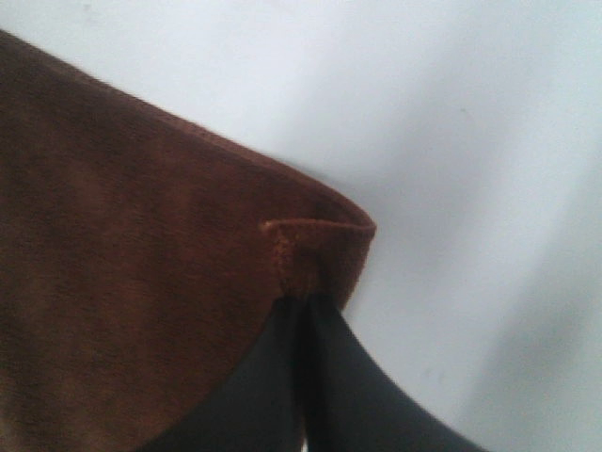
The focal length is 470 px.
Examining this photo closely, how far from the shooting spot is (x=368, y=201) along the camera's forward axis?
0.178 m

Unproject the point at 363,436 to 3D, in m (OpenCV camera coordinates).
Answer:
(0.008, 0.030, 0.063)

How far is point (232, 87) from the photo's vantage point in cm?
16.9

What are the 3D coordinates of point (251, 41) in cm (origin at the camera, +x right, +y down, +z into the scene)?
(-1.8, -6.0, 16.9)

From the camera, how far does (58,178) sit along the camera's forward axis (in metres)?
0.168

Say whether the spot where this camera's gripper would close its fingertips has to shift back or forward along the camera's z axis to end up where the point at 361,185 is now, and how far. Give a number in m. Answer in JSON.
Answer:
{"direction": "forward", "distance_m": 0.057}

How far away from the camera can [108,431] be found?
0.551ft

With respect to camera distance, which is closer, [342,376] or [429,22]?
[342,376]

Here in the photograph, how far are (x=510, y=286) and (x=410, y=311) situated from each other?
0.135ft

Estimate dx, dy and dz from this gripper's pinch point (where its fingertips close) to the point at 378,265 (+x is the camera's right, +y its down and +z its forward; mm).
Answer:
(29, -10, 60)

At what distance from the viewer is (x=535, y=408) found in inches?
7.45

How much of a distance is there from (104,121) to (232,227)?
0.057 m

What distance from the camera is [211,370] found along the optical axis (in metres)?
0.170

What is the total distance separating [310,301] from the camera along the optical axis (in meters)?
0.113

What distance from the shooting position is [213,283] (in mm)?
172

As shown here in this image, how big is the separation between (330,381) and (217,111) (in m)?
0.115

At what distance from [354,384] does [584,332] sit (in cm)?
15.4

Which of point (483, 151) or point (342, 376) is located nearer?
point (342, 376)

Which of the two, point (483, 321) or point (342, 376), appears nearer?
point (342, 376)

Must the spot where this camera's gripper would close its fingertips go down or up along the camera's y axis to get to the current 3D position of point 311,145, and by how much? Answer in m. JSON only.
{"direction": "up", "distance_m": 0.055}

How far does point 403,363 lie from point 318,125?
0.319 ft

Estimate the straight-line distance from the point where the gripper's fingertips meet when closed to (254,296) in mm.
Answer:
54

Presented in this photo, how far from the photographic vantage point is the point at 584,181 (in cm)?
18.8

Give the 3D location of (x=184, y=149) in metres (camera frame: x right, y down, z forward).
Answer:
(-0.042, -0.022, 0.169)
